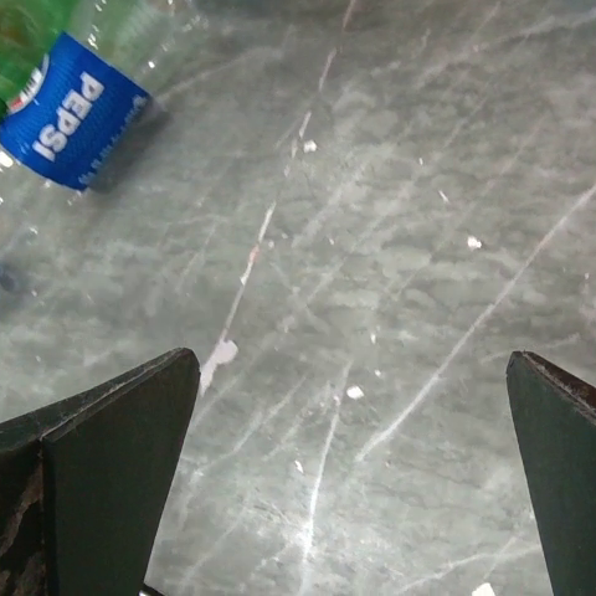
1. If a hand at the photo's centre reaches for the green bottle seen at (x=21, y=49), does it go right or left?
Left.
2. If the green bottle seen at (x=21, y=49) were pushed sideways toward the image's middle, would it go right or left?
Right.
